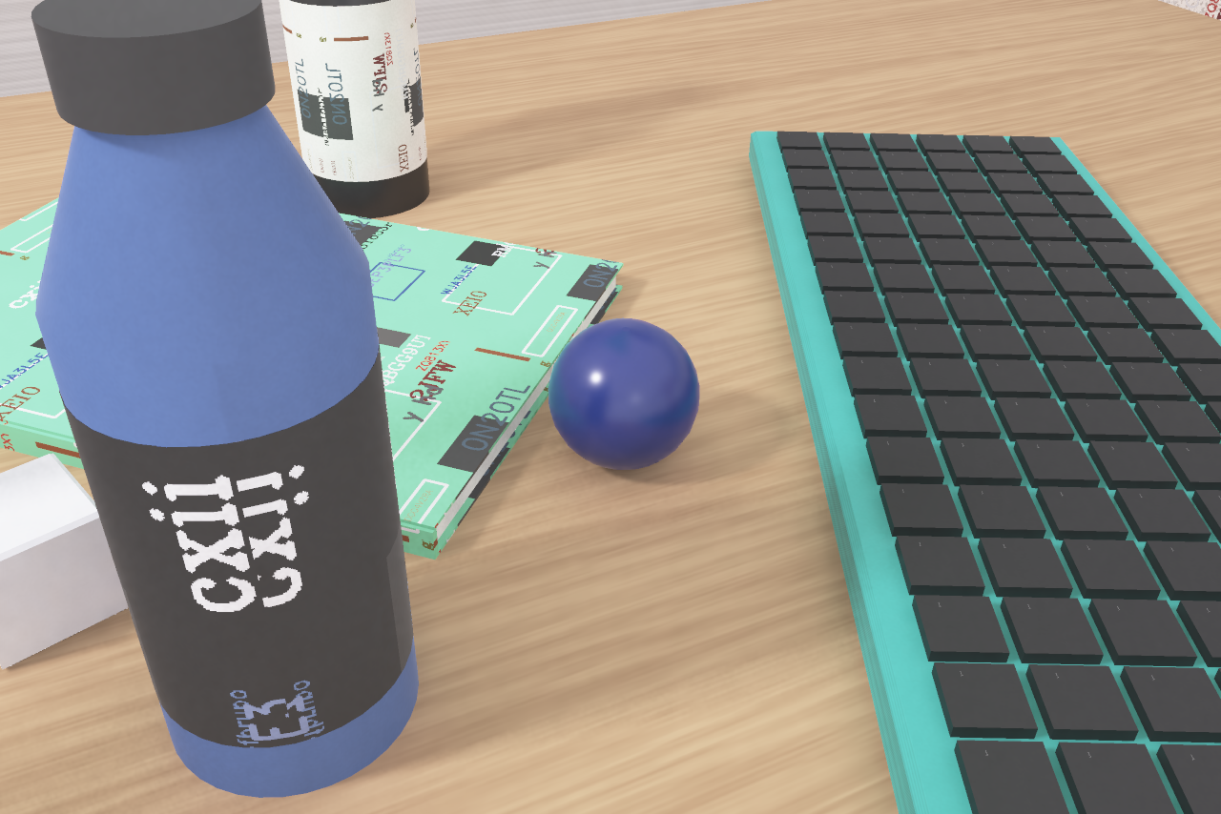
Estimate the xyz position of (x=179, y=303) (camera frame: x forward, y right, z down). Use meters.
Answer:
(0.158, -0.061, -0.015)

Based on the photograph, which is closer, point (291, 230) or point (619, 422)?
point (291, 230)

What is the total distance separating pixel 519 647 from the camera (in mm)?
249

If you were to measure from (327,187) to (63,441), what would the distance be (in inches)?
6.27

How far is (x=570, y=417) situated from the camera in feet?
0.925

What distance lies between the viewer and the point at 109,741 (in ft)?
0.742

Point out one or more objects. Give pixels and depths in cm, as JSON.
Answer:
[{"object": "ball", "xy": [624, 394], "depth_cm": 27.5}, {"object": "bottle", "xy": [225, 396], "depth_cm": 16.4}]

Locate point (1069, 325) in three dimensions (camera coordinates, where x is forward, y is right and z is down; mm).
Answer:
(337, 138, -24)

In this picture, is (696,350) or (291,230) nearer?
(291,230)

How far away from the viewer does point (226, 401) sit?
16.4cm

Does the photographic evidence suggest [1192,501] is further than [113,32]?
Yes

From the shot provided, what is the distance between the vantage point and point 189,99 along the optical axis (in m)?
0.150

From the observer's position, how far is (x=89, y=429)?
0.171 metres

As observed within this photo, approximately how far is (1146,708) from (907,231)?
20.6 centimetres

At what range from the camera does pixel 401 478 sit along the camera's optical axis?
28.1 centimetres

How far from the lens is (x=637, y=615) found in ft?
0.845

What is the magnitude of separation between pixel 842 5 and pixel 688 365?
1.524 ft

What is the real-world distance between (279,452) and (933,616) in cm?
13.9
